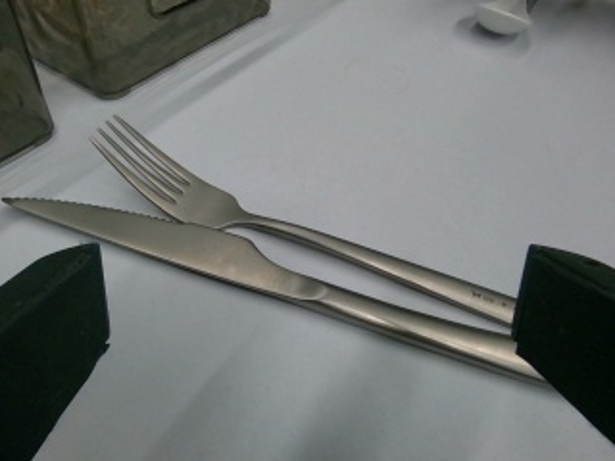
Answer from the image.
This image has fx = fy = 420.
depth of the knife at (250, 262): 156 millimeters
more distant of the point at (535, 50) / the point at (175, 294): The point at (535, 50)
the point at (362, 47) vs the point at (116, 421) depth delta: 166 millimeters
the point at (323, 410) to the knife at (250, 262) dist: 58 millimeters
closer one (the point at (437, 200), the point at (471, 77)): The point at (437, 200)
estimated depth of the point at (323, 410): 128 millimeters
